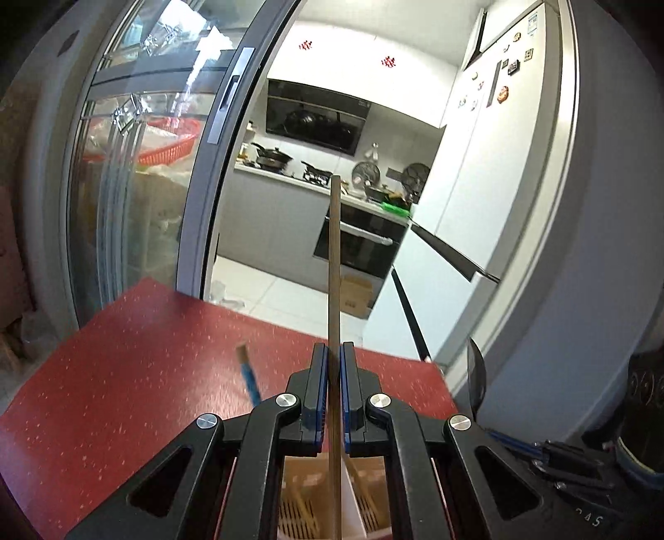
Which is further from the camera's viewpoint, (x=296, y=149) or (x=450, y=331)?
(x=296, y=149)

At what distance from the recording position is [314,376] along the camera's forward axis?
9.4 centimetres

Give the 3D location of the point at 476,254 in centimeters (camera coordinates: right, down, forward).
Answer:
(37.2, -7.9, 60.4)

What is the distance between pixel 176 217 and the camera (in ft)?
2.110

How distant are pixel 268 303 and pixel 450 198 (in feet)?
4.167

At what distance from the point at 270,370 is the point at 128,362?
9.87 inches

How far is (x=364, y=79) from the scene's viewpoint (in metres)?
1.471

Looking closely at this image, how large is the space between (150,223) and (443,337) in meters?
0.874

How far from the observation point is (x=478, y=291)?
56.5 cm

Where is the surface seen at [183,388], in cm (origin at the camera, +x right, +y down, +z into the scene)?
(-22.4, 15.5, 30.9)

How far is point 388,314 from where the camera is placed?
1.226m

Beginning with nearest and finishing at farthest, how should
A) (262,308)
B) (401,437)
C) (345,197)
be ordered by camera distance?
1. (401,437)
2. (262,308)
3. (345,197)

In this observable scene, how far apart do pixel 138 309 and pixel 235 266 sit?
161.3cm

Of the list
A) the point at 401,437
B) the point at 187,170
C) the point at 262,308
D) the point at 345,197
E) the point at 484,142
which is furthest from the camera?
the point at 345,197

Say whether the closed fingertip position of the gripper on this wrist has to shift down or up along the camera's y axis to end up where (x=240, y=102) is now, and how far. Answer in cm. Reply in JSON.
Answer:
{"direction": "up", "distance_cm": 38.0}

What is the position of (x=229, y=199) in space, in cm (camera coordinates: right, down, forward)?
(-84.2, -67.4, 184.5)

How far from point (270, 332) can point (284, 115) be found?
7.275 ft

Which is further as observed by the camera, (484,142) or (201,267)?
(484,142)

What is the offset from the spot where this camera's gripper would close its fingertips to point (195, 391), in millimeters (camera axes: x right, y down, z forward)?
(-206, 124, 184)

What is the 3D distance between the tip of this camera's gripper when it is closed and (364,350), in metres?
0.460

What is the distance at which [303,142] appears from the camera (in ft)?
6.777

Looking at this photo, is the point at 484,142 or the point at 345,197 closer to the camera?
the point at 484,142

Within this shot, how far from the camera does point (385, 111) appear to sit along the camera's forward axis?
1.841m

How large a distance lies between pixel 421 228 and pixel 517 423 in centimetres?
93.3

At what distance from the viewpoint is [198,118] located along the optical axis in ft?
1.294

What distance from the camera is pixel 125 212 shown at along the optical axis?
0.505 metres

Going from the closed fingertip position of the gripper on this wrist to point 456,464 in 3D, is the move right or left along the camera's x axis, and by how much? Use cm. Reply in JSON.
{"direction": "right", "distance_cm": 3.3}
